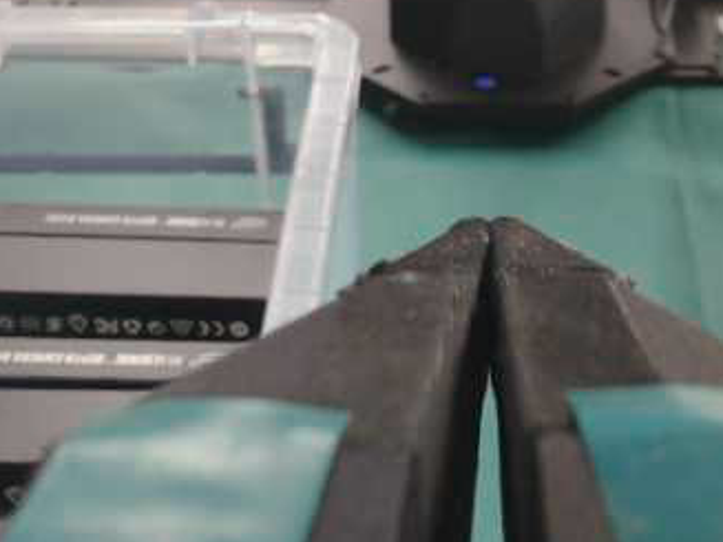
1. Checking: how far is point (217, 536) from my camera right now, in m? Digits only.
0.086
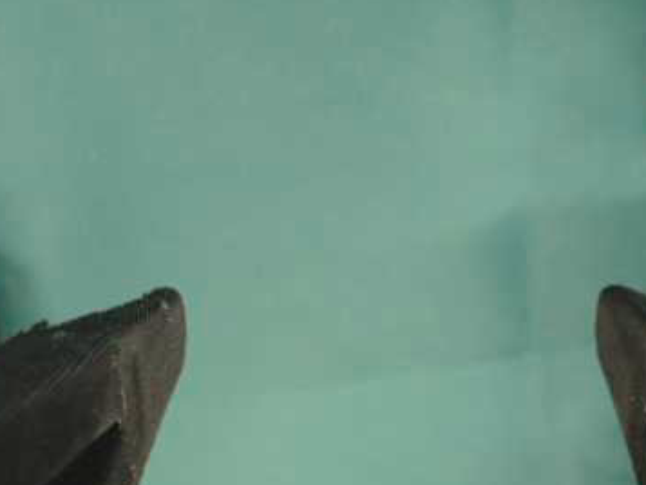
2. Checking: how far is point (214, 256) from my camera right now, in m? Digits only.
0.395
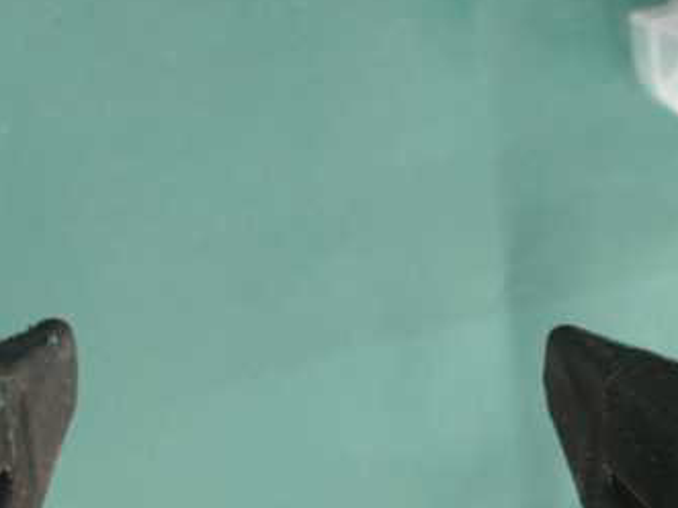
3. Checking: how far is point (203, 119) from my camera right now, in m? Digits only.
0.387
